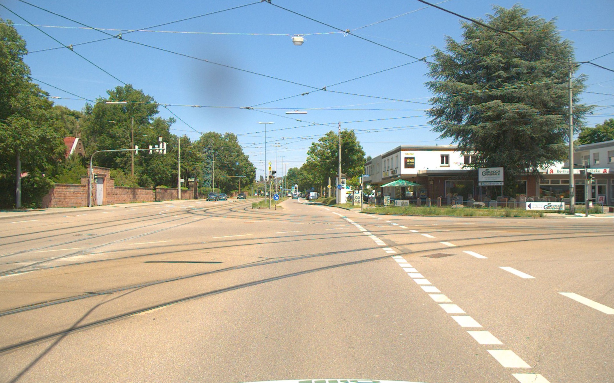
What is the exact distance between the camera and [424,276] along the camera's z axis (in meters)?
9.76

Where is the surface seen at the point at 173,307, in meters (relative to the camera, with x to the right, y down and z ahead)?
(-1.85, 1.53, 6.92)

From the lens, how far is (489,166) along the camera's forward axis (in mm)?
49109

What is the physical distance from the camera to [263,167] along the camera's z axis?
5107cm

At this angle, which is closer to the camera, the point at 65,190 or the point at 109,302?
the point at 109,302

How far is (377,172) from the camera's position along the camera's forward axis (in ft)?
258

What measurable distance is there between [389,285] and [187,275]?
379 centimetres

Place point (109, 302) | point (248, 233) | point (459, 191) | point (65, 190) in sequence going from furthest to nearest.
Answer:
point (459, 191) → point (65, 190) → point (248, 233) → point (109, 302)

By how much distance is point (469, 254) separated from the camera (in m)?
13.1

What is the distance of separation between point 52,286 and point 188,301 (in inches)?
108

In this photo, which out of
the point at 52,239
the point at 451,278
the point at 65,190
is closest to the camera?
the point at 451,278

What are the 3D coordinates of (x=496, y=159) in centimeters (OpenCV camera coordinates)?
(1749, -267, 4898)

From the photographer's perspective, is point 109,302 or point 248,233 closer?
point 109,302

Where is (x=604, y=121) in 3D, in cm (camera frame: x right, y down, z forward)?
(3969, -868, 7010)

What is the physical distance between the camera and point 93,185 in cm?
5243

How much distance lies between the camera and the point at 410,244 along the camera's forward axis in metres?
16.0

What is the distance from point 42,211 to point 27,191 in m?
2.64

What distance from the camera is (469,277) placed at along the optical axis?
970 cm

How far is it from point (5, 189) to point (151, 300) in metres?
40.8

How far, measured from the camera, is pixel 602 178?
56.3 m

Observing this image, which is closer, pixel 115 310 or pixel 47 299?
pixel 115 310

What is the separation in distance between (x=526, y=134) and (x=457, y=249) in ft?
113

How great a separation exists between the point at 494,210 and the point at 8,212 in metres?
37.1
